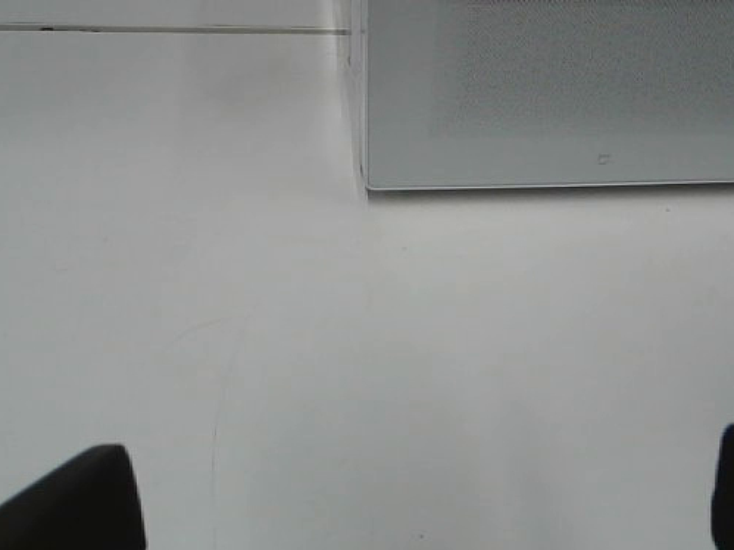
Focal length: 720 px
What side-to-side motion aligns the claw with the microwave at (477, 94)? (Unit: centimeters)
right 4cm
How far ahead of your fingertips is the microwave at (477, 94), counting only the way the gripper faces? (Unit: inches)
approx. 15in
